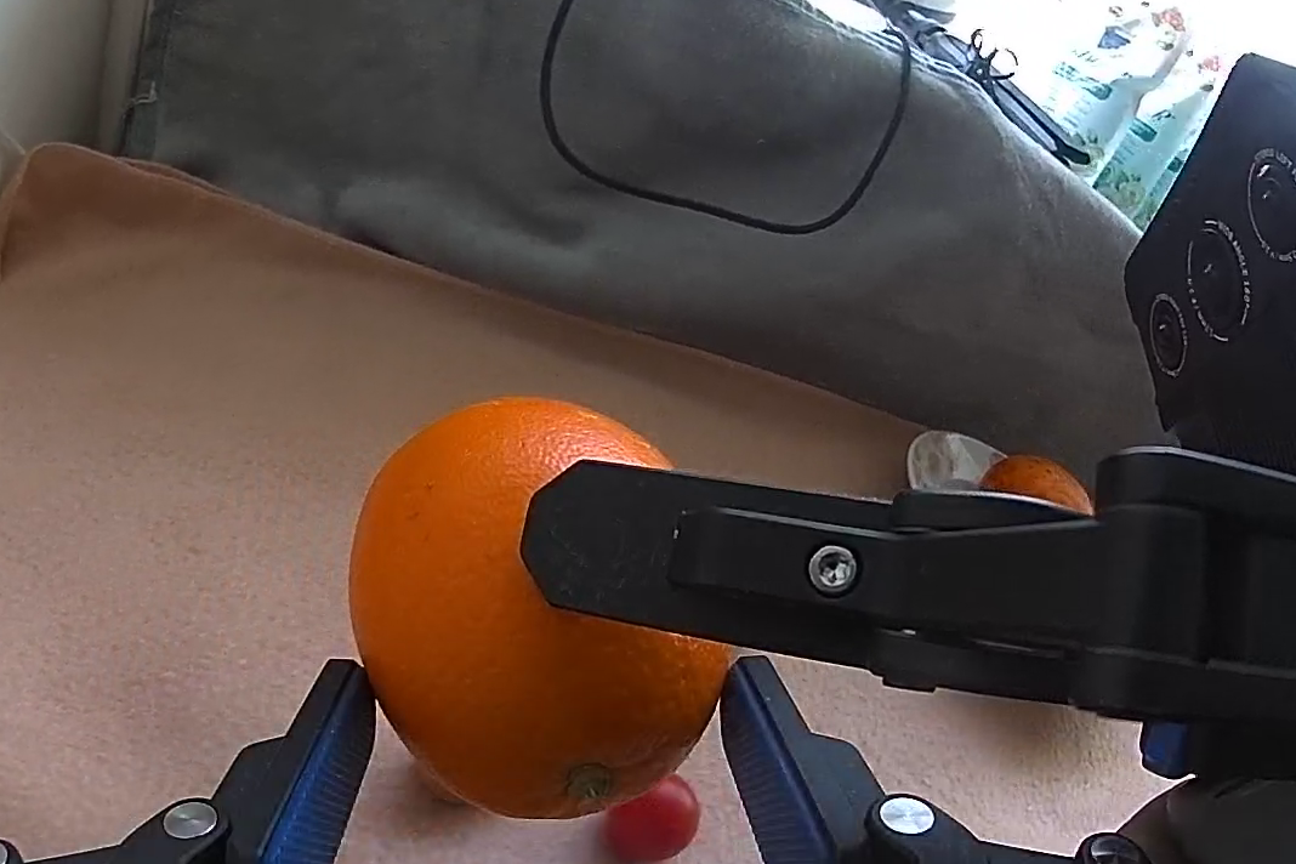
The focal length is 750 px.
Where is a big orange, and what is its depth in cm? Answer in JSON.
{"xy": [539, 710], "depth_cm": 9.6}
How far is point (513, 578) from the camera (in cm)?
9.8
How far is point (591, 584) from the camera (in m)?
0.09
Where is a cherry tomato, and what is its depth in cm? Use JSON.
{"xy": [654, 825], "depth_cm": 17.1}
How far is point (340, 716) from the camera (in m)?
0.10
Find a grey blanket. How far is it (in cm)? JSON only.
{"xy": [351, 4], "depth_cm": 26.1}
